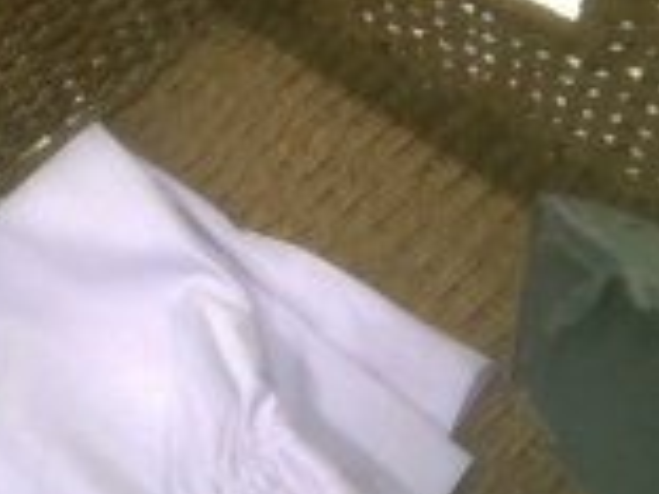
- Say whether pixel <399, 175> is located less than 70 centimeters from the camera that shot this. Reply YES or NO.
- YES.
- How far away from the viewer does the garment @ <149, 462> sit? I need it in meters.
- 0.284 meters or so.
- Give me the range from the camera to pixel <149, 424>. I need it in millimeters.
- 293 millimeters or so.
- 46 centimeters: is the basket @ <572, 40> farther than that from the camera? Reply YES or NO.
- NO.
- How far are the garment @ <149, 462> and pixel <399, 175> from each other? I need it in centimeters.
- Around 13.7 centimeters.
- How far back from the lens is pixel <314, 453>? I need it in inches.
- Pixel <314, 453> sits about 10.3 inches away.
